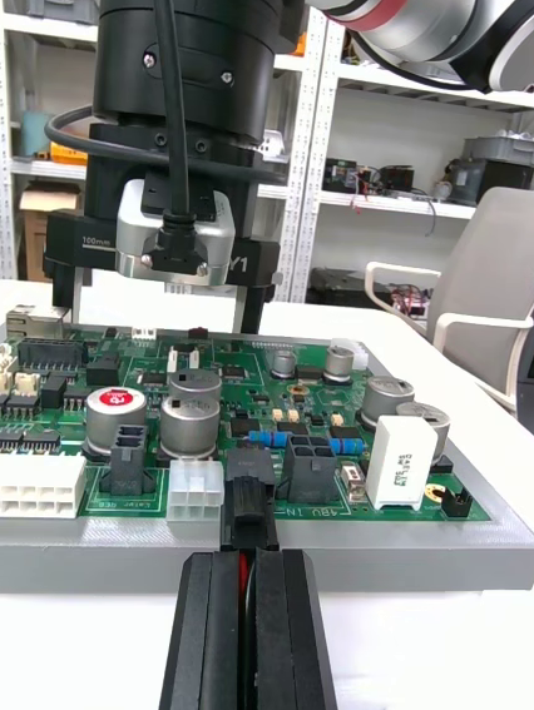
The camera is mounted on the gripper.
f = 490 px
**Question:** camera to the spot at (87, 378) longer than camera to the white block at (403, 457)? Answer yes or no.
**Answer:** yes

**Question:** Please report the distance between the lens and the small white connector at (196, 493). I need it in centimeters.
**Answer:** That's 13.6 cm.

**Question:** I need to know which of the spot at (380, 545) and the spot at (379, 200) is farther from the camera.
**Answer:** The spot at (379, 200) is the farther one.

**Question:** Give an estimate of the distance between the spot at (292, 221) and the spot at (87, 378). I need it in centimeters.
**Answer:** I get 193.1 cm.

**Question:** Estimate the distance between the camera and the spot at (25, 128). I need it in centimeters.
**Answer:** Approximately 208.4 cm.

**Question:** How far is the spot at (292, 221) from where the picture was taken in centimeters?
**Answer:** 204.1 cm, roughly.

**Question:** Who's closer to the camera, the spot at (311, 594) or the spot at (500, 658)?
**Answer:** The spot at (311, 594), by the look of it.

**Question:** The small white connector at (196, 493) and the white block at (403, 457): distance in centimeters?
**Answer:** Around 6.2 cm.

